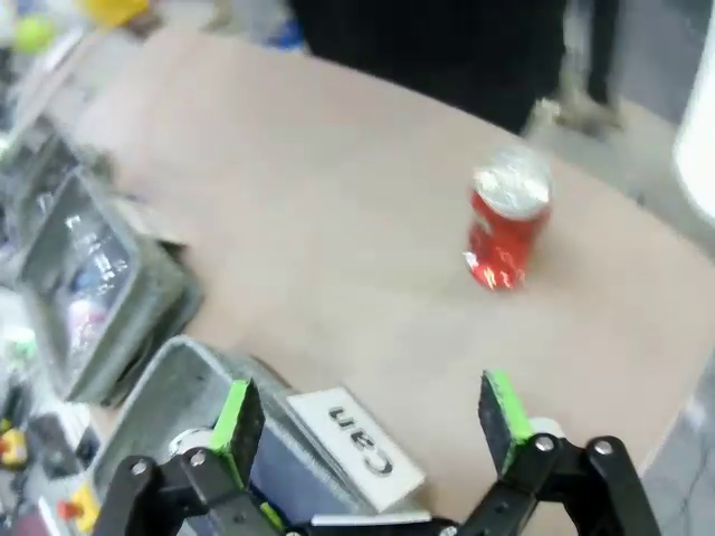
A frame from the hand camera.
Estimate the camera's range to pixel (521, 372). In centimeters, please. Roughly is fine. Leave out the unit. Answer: 31
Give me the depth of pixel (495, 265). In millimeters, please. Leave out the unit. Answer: 314
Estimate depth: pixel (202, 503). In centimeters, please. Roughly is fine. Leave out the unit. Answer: 8
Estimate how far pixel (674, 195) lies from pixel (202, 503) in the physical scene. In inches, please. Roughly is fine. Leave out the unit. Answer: 59
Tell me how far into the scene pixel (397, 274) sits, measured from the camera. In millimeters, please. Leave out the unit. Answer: 378
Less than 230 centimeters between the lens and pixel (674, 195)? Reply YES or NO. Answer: YES
